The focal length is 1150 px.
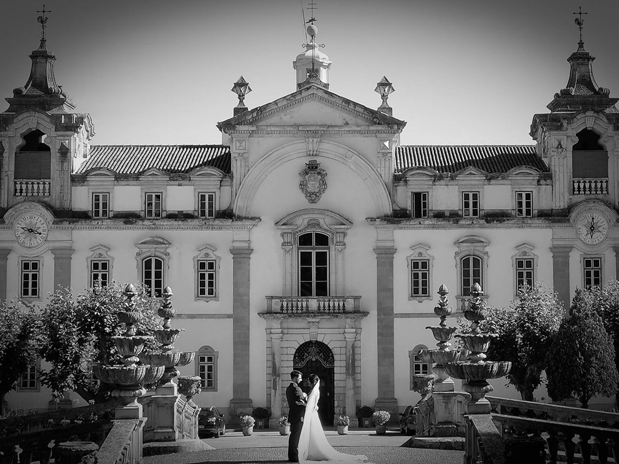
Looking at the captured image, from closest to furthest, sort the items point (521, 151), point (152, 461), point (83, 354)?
point (152, 461), point (83, 354), point (521, 151)

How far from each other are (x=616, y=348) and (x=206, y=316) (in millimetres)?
17459

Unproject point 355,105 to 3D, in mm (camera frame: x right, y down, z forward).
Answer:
(2061, -5629, 51051)

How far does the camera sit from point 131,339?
98.1 ft

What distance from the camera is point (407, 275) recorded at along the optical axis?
5082 centimetres

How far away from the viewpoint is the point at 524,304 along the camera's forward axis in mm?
47008

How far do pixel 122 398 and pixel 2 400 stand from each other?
21.4 metres

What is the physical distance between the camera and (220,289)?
50.7 metres

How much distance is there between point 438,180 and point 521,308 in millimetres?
7567

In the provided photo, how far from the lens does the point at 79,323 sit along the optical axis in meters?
45.9

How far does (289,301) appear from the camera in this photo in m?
50.2

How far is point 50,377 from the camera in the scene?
45.5m

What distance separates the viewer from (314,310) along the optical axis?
50.0 metres

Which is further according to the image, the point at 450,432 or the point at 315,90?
the point at 315,90

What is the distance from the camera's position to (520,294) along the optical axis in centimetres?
5010

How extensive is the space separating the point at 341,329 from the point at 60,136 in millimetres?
15313

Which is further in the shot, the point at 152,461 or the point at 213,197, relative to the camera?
the point at 213,197

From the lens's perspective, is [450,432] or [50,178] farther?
[50,178]

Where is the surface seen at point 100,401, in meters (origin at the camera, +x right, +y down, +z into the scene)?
(-7.94, 6.45, 43.77)

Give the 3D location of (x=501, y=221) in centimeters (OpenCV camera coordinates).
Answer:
(848, -47, 5070)

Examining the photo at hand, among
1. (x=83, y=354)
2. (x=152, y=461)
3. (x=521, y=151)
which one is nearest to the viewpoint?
(x=152, y=461)

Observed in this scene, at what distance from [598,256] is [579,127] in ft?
19.2

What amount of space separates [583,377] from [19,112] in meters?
27.5
